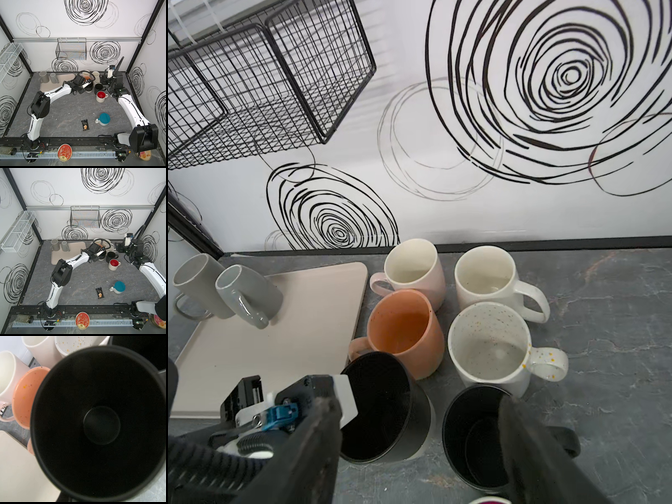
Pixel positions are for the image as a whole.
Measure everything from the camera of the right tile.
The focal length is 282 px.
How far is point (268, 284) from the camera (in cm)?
56.1
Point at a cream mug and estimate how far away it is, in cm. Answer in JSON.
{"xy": [484, 274], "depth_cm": 41.1}
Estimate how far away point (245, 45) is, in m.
0.36
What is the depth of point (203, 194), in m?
0.69
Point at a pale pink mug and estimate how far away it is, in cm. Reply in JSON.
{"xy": [413, 267], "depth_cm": 44.9}
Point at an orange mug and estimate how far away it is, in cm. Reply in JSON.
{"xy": [404, 334], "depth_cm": 42.4}
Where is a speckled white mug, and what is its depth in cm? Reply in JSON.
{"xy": [489, 344], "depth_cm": 38.6}
